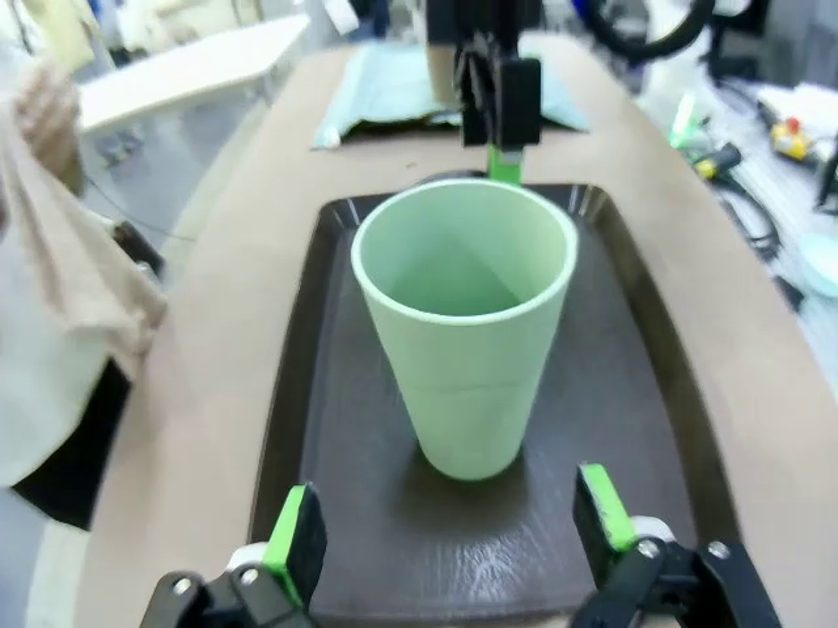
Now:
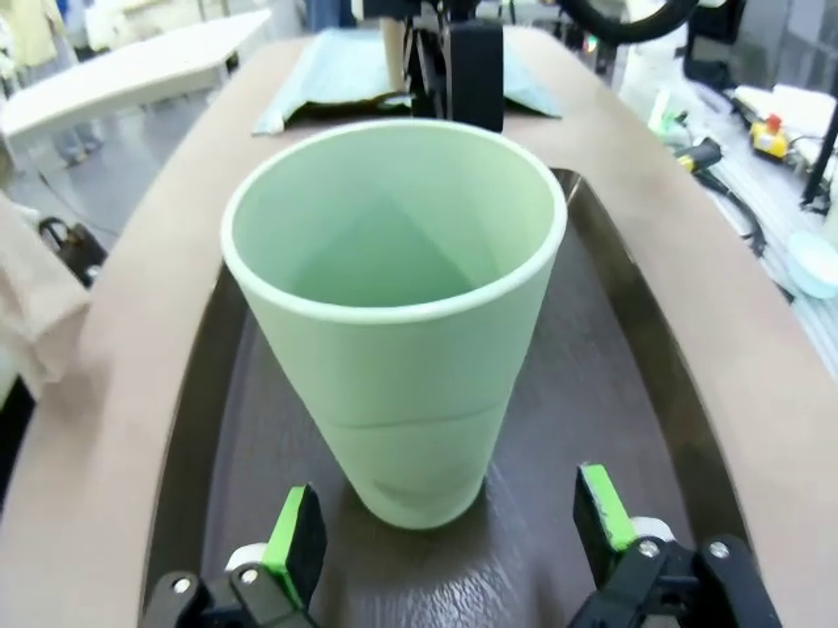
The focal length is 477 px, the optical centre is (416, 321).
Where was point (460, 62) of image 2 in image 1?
[502, 115]
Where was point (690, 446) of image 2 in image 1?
[687, 421]
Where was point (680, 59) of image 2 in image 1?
[703, 64]
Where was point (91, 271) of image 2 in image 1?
[140, 266]
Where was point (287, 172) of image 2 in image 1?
[387, 219]
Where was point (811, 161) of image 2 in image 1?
[825, 163]
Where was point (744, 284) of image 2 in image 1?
[746, 286]
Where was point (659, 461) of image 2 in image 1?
[662, 433]
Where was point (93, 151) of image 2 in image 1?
[133, 150]
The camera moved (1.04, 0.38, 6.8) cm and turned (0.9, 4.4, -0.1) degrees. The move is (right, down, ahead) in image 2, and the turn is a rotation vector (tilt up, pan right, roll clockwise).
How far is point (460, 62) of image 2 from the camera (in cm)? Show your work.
In image 1: (502, 115)
Lens distortion: too large to triangulate
Depth ≈ 20.7 cm
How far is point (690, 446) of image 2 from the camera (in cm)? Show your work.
In image 1: (687, 421)
Lens distortion: too large to triangulate
Depth ≈ 22.2 cm
